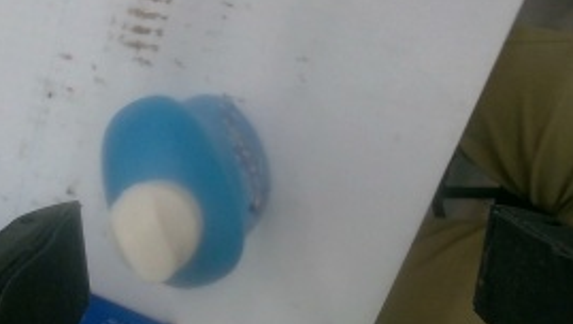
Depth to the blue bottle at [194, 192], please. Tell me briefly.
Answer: Relative to the camera, the blue bottle at [194, 192] sits at a depth of 16.9 centimetres.
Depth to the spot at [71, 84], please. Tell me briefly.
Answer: Relative to the camera, the spot at [71, 84] sits at a depth of 33.9 centimetres.
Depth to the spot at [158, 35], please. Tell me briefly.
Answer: Relative to the camera, the spot at [158, 35] sits at a depth of 33.4 centimetres.
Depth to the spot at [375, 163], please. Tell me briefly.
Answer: Relative to the camera, the spot at [375, 163] sits at a depth of 34.2 centimetres.
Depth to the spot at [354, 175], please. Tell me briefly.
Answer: Relative to the camera, the spot at [354, 175] sits at a depth of 34.3 centimetres.
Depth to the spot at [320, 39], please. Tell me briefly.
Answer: Relative to the camera, the spot at [320, 39] sits at a depth of 33.2 centimetres.
